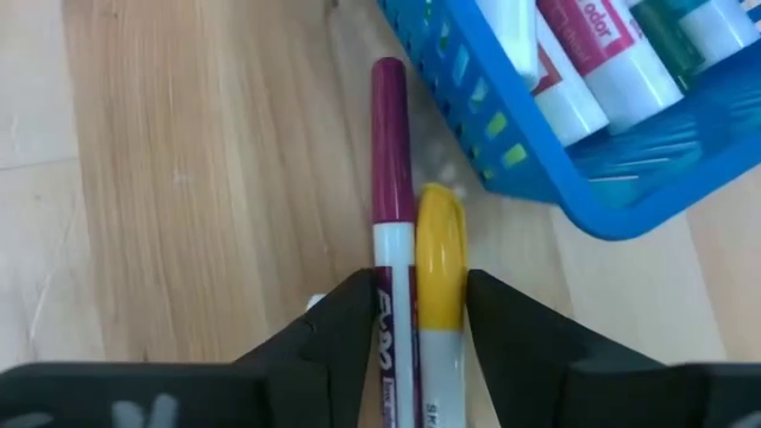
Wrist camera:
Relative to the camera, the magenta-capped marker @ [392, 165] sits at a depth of 0.100 meters.
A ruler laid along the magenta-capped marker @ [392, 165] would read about 0.045 meters.
